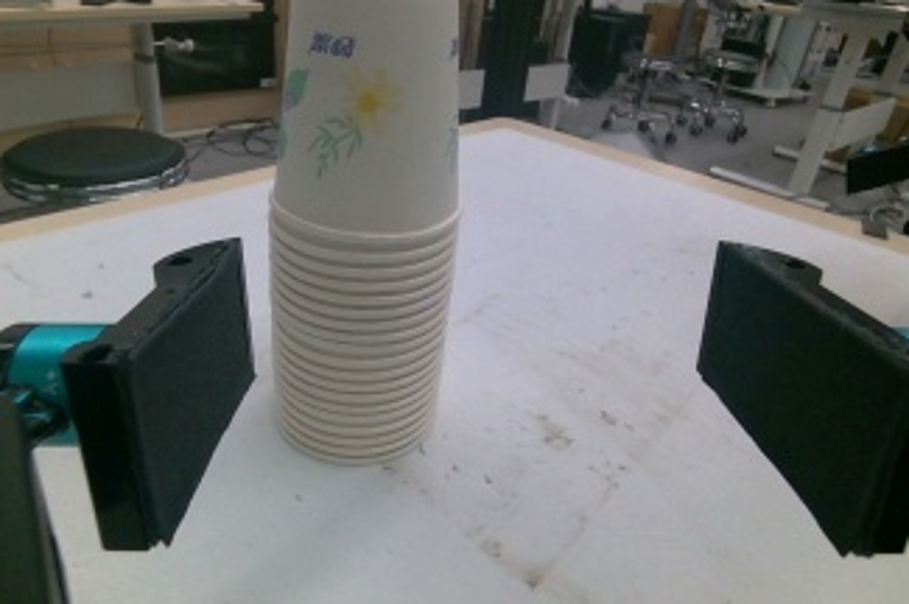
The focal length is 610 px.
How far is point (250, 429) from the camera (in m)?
0.258
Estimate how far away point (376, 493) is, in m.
0.235
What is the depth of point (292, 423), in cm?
24.9
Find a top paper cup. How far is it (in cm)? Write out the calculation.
Location: (367, 180)
Edge pixels: (284, 93), (457, 106)
Apparent span = √((457 - 284)² + (106 - 93)²) = 173 px
Real span ≈ 5.6 cm
Distance = focal length × real span / apparent span = 610 × 5.6 / 173 = 19.7 cm
